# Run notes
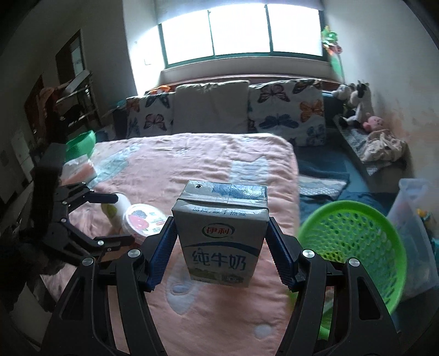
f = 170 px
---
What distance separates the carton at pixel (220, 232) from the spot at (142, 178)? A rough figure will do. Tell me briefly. Somewhere around 41 centimetres.
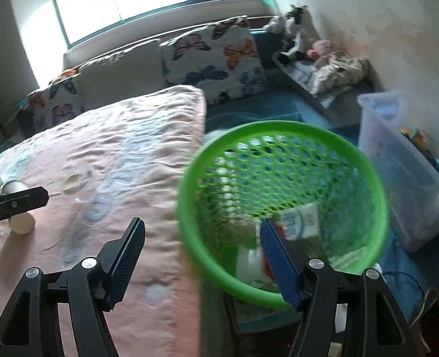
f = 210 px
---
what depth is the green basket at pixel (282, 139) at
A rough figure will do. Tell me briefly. The camera is 33 centimetres from the green basket at pixel (282, 139).
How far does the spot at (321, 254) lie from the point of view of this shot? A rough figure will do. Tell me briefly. Roughly 32 centimetres.
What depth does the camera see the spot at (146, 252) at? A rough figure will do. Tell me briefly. About 21 centimetres from the camera.
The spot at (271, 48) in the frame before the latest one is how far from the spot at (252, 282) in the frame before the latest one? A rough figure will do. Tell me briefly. Best guess: 214 centimetres.
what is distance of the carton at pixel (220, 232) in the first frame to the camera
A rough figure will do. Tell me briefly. I'd estimate 11 centimetres.
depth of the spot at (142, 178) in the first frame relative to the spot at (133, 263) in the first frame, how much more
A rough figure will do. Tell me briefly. by 38 centimetres
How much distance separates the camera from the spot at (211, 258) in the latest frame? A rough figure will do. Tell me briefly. I'd say 19 centimetres.
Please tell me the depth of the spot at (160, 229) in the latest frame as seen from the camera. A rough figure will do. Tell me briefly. Somewhere near 23 centimetres.
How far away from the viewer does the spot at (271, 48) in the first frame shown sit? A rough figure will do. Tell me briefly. Roughly 147 centimetres.
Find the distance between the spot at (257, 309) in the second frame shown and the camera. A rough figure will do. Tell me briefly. I'd estimate 35 centimetres.
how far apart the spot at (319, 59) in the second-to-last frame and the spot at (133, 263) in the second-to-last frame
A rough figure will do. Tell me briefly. Straight line: 227 centimetres.
